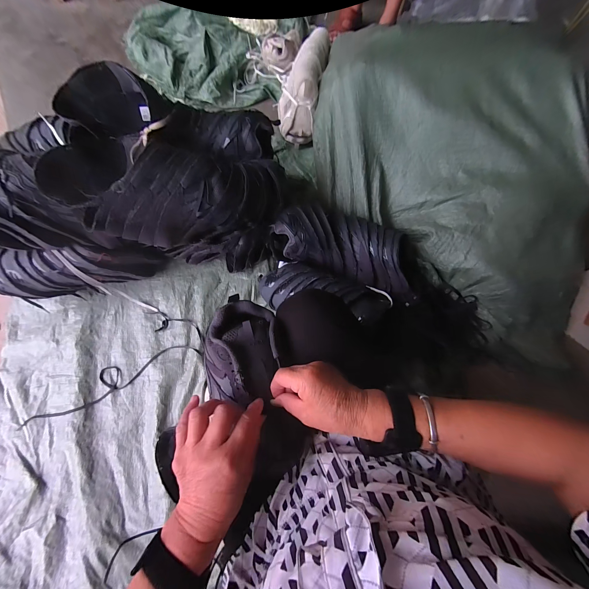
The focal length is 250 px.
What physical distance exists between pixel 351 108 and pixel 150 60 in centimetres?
96.9

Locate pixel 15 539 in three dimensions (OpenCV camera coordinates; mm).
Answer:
(-667, 584, 592)

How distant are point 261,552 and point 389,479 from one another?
0.529 ft

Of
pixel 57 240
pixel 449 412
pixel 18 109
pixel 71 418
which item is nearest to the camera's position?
pixel 449 412

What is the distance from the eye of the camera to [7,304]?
774 millimetres

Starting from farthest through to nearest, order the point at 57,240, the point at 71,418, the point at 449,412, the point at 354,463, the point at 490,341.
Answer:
the point at 490,341, the point at 71,418, the point at 57,240, the point at 354,463, the point at 449,412

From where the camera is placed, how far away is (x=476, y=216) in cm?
73.6

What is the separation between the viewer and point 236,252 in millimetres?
728

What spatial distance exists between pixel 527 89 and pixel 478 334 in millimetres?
696

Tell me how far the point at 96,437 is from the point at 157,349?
262 millimetres

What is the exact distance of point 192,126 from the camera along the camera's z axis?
58.1 centimetres

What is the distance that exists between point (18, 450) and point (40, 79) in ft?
4.811

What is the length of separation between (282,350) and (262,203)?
0.378 metres

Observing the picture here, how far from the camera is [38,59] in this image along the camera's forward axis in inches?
44.31

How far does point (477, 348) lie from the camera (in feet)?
2.496

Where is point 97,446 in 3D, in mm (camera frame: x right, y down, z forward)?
(-518, 400, 651)

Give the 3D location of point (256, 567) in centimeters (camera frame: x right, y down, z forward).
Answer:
(-4.0, 29.1, 26.5)

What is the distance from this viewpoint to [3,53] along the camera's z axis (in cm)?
113.0

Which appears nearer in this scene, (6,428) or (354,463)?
(354,463)

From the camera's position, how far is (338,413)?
0.268 m

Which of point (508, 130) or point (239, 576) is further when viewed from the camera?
point (508, 130)

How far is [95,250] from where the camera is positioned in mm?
622

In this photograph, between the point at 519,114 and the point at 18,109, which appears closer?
the point at 519,114
